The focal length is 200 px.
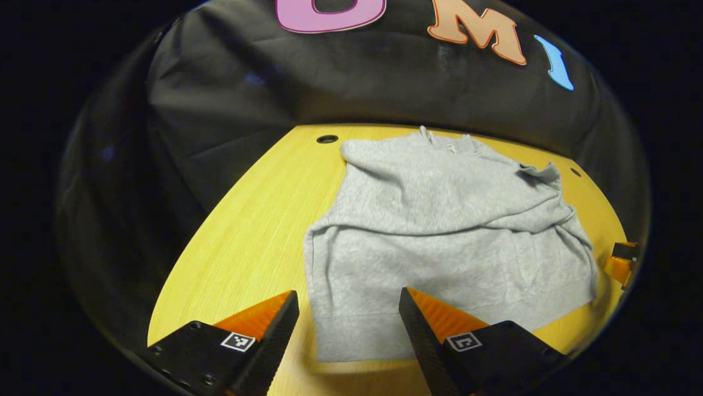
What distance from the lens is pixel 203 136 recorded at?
17.98 inches

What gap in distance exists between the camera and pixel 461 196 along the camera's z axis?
0.227m

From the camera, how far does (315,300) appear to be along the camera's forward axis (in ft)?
0.534

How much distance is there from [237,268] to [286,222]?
9.7 centimetres

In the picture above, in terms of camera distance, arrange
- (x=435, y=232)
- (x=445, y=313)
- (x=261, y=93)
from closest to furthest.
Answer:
(x=445, y=313), (x=435, y=232), (x=261, y=93)

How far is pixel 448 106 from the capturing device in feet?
1.459

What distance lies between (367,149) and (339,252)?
198 mm

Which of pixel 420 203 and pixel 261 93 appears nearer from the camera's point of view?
pixel 420 203

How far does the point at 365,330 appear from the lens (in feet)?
0.443

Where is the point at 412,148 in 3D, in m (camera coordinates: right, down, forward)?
(0.110, -0.103, 0.345)

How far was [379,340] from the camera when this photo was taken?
126mm

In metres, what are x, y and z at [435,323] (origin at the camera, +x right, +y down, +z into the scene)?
(0.046, 0.077, 0.082)

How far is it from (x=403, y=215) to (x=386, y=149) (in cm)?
15.7

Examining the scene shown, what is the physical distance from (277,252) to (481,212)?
25.6cm

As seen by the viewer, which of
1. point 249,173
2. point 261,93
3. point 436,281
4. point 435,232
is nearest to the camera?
point 436,281

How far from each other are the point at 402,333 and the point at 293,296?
10.0 cm

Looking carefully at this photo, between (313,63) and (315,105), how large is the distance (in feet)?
0.473

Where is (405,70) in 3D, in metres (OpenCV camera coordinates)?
(0.132, -0.361, 0.387)

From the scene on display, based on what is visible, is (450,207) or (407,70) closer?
(450,207)

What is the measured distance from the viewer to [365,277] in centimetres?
17.9

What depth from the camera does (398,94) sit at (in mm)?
444

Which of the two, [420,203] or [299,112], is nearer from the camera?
[420,203]

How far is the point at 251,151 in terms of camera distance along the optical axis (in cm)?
55.7
